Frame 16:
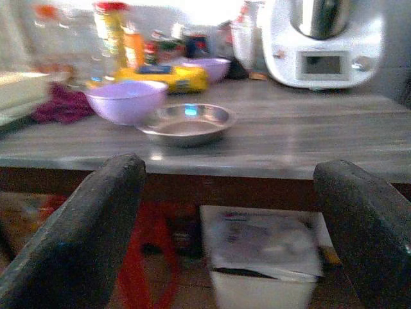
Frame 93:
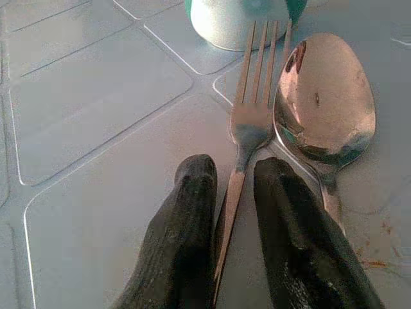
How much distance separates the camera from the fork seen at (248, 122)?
12.2 cm
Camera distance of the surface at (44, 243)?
9.9 cm
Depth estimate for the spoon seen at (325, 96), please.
10.9 cm
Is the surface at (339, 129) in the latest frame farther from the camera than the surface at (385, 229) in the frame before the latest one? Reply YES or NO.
YES
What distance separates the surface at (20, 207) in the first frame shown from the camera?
93.8 cm
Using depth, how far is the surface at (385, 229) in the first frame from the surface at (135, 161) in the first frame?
7.5 cm
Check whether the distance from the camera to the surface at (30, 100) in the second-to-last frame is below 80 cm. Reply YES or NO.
YES
